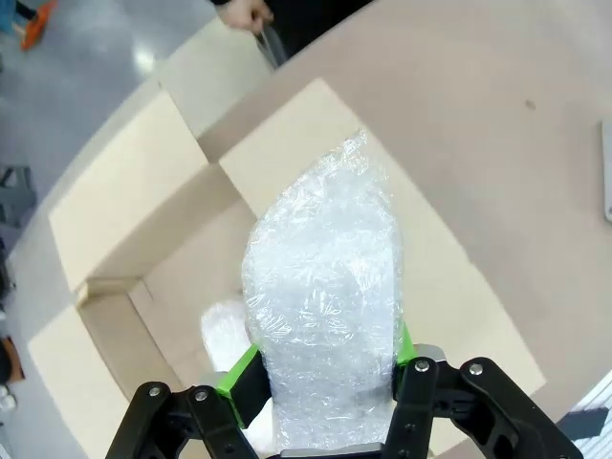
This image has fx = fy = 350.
What distance is the box seen at (134, 206) from the camera at?
[1] 32.6 cm
[2] 16.0 cm
Answer: [1]
Can you tell if the wrapped clock seen at (325, 286) is more than 20 cm away from the camera?
[1] Yes
[2] No
Answer: [2]
Is the separation between point (227, 83) and the camera under 100 cm?
[1] No
[2] Yes
Answer: [1]
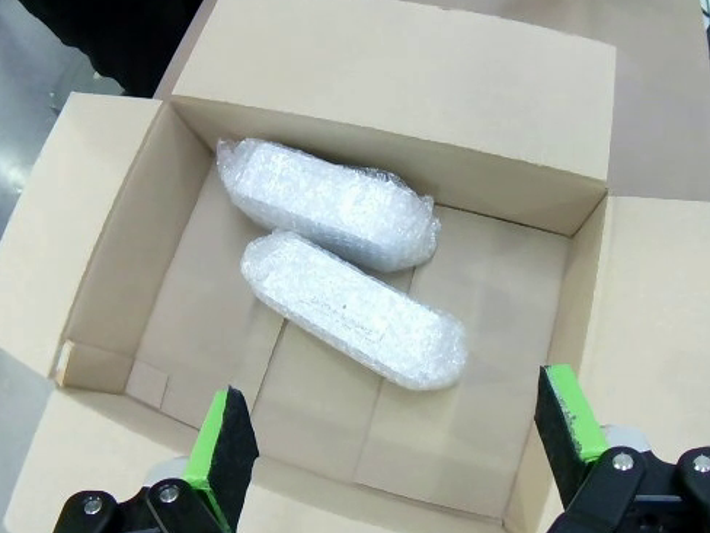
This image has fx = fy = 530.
What distance is the box seen at (390, 74) from the camera at?
[1] 17.2 cm
[2] 37.1 cm
Answer: [2]
Can you tell if point (143, 408) is more than 80 cm away from the camera?
[1] Yes
[2] No
Answer: [2]
Is the separation between point (160, 140) and the camera under 80 cm?
[1] Yes
[2] No
Answer: [1]
